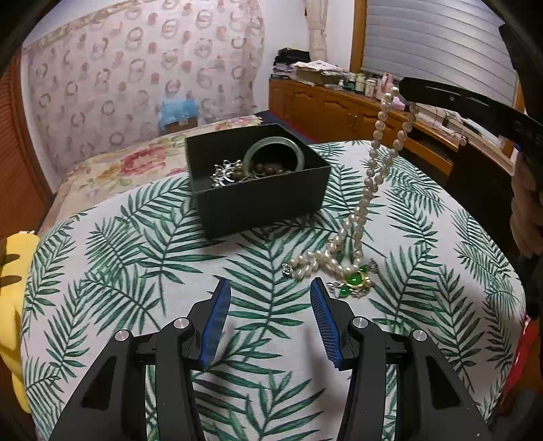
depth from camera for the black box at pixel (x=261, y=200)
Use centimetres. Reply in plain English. Roughly 18.1 centimetres from the viewpoint.
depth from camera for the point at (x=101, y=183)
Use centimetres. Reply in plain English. Roughly 75.4 centimetres from the viewpoint.
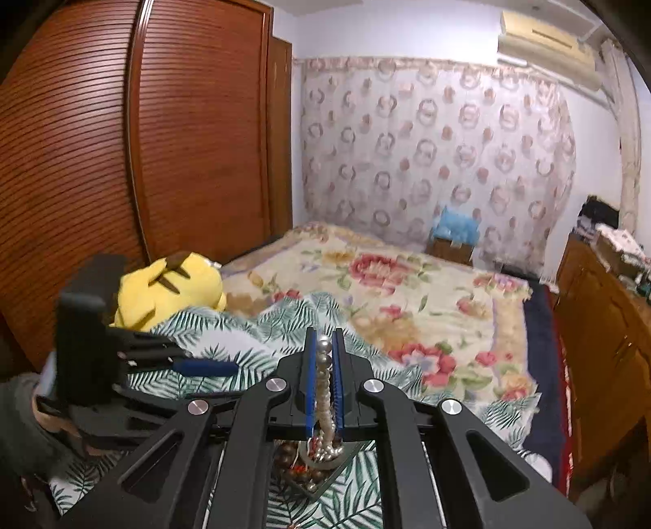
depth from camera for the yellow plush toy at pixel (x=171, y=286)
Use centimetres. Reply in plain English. Roughly 66.0 centimetres from the viewpoint.
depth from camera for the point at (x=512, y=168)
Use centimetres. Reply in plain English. Roughly 132.0 centimetres from the viewpoint.
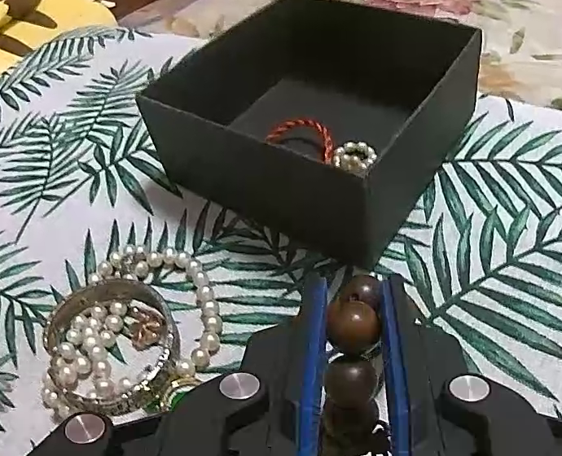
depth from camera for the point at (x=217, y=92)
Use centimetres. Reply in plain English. Roughly 27.9 centimetres from the viewpoint.
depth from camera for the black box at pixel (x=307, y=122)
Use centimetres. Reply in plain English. Roughly 27.4 centimetres from the viewpoint.
